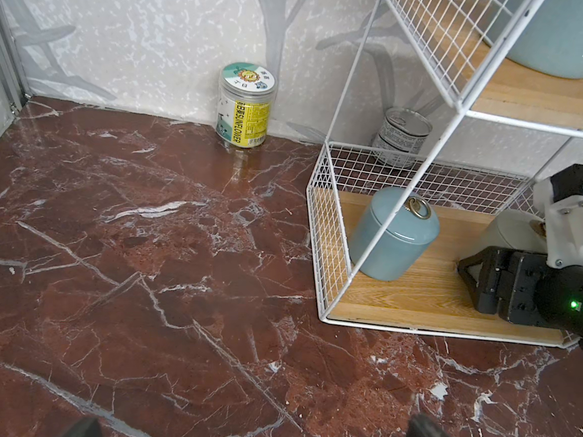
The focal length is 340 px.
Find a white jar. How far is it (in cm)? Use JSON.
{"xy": [249, 85], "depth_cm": 46.6}
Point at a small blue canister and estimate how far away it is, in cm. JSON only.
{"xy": [413, 229], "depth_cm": 34.1}
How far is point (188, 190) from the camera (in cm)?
45.2
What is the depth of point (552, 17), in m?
0.207
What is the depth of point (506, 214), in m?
0.374
